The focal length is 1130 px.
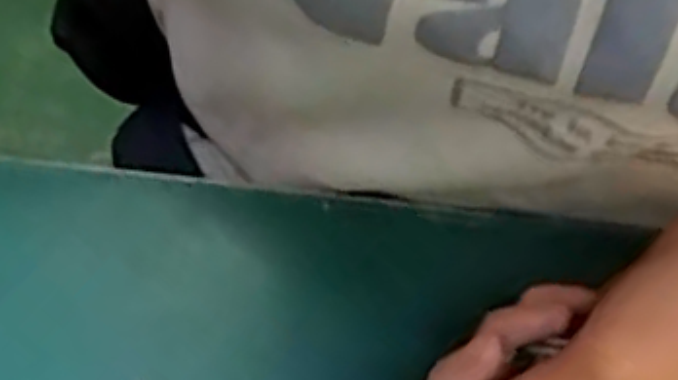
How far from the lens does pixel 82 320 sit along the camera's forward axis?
14.20 inches

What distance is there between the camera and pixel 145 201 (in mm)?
374

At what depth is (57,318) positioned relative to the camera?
360 millimetres

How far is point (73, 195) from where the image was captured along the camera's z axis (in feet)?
1.231

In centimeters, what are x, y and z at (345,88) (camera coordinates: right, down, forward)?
(0.2, -2.8, 31.2)

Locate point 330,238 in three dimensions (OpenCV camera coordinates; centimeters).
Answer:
(-0.3, 1.6, 37.7)

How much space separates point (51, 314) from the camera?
360 mm

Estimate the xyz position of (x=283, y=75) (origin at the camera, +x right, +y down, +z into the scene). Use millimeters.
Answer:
(-17, -33, 332)

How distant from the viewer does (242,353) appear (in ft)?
1.193

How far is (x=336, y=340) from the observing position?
367 mm

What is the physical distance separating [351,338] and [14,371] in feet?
0.359

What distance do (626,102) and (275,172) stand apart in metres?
0.169

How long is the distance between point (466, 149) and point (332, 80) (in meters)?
0.045

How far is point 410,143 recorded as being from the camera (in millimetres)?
334

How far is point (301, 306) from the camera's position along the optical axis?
14.58 inches
